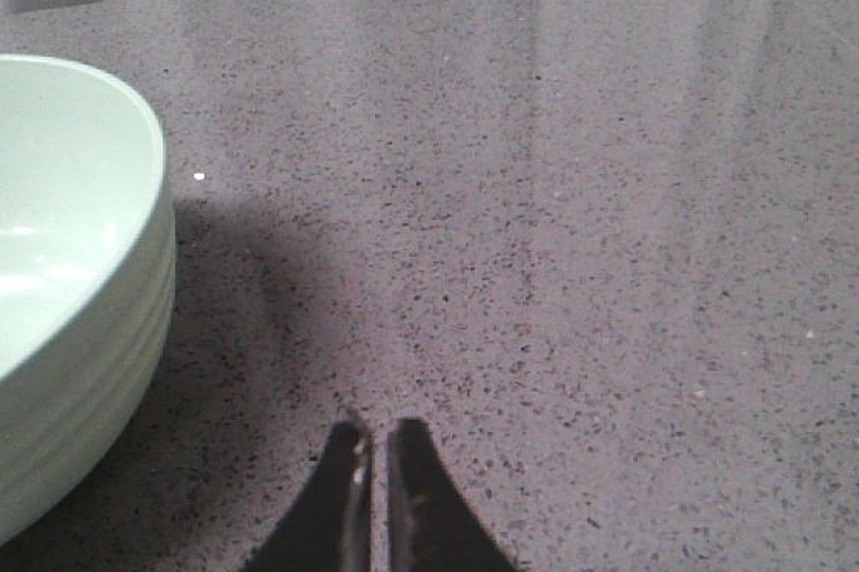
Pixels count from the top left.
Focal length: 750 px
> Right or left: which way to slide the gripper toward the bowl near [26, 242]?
Left
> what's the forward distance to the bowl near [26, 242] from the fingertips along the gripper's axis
7.5 in
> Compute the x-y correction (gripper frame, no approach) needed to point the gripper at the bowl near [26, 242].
Left 5.4 in and down 1.0 in
